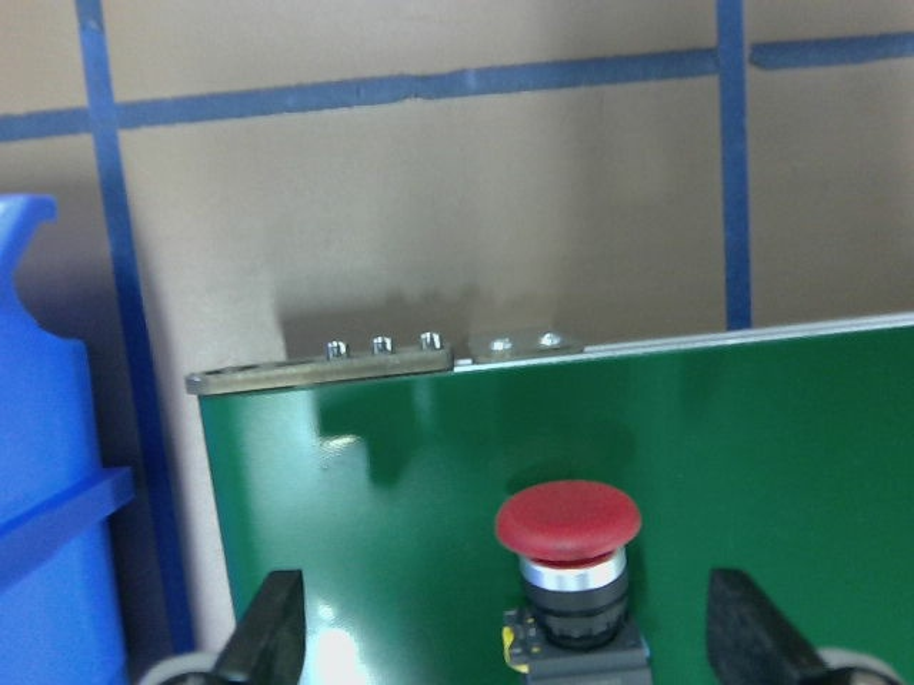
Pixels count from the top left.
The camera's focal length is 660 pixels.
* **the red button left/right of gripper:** Right
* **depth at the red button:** 19.5 cm
